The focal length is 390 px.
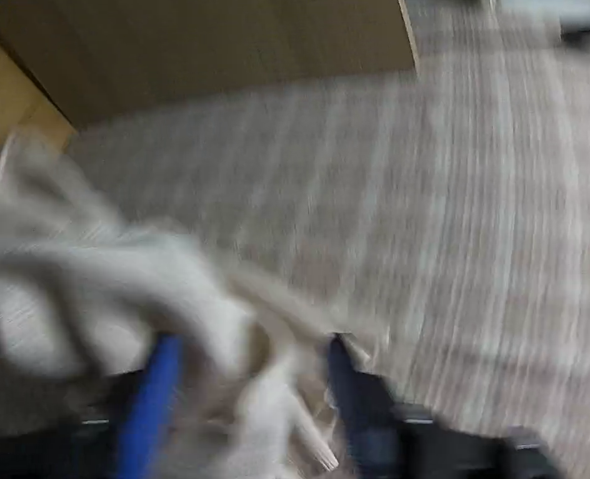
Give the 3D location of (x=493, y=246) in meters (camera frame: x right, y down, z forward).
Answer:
(0.127, 0.004, 0.222)

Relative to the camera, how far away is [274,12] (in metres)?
0.302

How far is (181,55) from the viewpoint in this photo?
38.0 cm

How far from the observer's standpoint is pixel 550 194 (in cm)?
21.6

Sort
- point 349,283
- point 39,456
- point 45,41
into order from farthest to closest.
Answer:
point 45,41 > point 349,283 > point 39,456

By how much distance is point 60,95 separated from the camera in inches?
20.31

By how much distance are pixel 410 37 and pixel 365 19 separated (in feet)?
0.130

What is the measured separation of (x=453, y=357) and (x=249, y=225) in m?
0.189

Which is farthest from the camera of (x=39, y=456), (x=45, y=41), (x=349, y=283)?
(x=45, y=41)

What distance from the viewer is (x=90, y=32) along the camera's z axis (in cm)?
38.5

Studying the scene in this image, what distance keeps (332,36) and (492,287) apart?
24.1 centimetres

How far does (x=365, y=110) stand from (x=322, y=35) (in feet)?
0.253

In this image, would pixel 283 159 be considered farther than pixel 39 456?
Yes

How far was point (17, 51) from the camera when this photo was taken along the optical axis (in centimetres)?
45.4

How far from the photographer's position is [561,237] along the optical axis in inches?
7.96

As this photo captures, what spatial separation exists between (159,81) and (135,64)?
4.0 centimetres

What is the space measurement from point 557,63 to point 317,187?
0.813 feet

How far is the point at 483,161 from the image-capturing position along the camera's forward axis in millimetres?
250

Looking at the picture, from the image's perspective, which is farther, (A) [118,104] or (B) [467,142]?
(A) [118,104]

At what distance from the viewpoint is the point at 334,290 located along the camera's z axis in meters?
0.256

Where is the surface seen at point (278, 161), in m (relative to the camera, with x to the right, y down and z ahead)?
(-0.014, -0.069, 0.335)

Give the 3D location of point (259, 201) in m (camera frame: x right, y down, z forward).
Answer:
(-0.030, -0.032, 0.323)

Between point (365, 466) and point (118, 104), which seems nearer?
point (365, 466)
